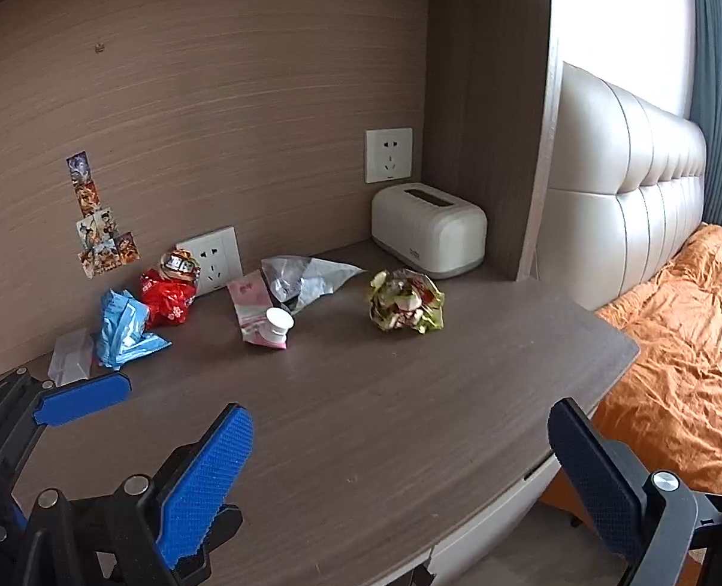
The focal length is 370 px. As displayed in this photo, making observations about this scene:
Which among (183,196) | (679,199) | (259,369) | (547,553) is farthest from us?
(679,199)

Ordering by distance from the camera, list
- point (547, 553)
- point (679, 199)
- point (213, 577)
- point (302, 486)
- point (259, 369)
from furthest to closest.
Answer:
point (679, 199), point (547, 553), point (259, 369), point (302, 486), point (213, 577)

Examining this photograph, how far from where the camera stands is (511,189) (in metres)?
0.451

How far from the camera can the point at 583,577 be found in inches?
25.72

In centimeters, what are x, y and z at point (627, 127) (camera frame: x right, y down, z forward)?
(58.3, -38.4, 60.5)

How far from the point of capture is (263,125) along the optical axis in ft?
1.441

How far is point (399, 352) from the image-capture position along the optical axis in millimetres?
388

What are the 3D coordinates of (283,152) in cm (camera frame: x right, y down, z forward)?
(-10.9, -19.2, 47.3)

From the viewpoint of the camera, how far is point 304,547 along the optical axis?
215 mm

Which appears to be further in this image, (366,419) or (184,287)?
(184,287)

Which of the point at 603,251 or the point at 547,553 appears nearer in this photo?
the point at 603,251

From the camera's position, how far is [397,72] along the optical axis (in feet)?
1.608

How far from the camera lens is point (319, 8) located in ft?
1.257

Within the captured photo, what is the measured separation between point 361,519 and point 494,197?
1.429 ft

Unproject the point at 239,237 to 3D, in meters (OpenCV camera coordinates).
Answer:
(-0.172, -0.078, 0.499)

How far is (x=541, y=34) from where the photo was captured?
1.048ft

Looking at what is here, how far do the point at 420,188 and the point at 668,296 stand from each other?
95.4 cm

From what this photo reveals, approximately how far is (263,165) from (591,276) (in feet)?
2.206

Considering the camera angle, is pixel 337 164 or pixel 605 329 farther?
pixel 337 164

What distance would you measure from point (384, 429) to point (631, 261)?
0.826m

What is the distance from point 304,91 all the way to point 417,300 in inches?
12.52

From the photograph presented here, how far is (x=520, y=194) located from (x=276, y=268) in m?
0.329

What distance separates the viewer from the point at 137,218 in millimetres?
407
